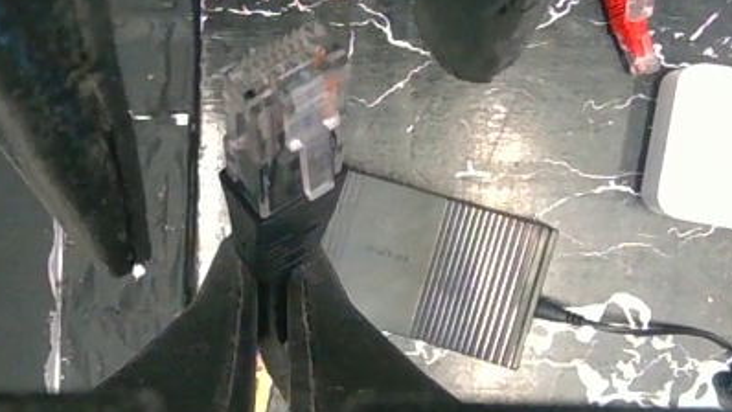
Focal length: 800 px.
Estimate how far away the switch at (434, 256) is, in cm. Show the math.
True size ≈ 6.4 cm
Endpoints: (412, 337), (451, 198)
Size in the image = √((451 − 412)² + (337 − 198)²) = 144 px
Distance = focal length × true size ÷ size in the image = 800 × 6.4 ÷ 144 = 35.6 cm
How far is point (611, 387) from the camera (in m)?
0.374
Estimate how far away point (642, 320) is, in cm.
37.3
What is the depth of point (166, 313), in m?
0.394
